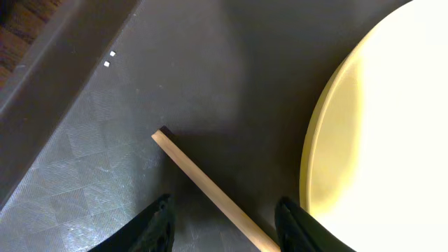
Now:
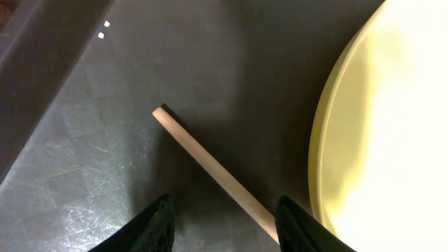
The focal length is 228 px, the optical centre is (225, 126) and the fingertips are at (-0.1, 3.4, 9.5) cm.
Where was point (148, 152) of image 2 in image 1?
[146, 172]
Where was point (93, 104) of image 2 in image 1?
[97, 127]
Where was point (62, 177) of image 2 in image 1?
[65, 196]
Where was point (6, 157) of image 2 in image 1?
[14, 176]
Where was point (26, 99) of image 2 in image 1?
[35, 122]
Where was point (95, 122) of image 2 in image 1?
[98, 143]
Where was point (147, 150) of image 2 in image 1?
[146, 170]
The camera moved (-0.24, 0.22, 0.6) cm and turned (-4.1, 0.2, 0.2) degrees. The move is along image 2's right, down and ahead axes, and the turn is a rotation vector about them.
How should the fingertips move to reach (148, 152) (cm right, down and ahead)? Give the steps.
In image 1: (146, 172)
Lens distortion: small
Corrected for the turn = (146, 172) rotated by (4.1, -0.2, -0.2) degrees = (146, 156)
Shift in y = 156 - 152 = 4 px, too small to triangulate
Depth: about 9.4 cm
Right of the camera = (x - centre x) * depth / focal length = (148 - 225) * 9.4 / 228 = -3.2 cm
Down from the camera = (y - centre y) * depth / focal length = (152 - 126) * 9.4 / 228 = 1.1 cm
Offset = (right, down, depth) - fingertips = (-3.2, 1.1, 9.4) - (-0.1, 3.4, 9.5) = (-3.1, -2.3, -0.1) cm
Between the fingers? no
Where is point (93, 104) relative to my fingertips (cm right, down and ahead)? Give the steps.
In image 1: (97, 127)
Lens distortion: small
Corrected for the turn = (97, 127) rotated by (4.1, -0.2, -0.2) degrees = (96, 111)
Shift in y = 111 - 104 = 7 px, too small to triangulate
Depth: about 8.8 cm
Right of the camera = (x - centre x) * depth / focal length = (93 - 225) * 8.8 / 228 = -5.1 cm
Down from the camera = (y - centre y) * depth / focal length = (104 - 126) * 8.8 / 228 = -0.8 cm
Offset = (right, down, depth) - fingertips = (-5.1, -0.8, 8.8) - (-0.1, 3.4, 9.5) = (-5.0, -4.2, -0.7) cm
Between the fingers? no
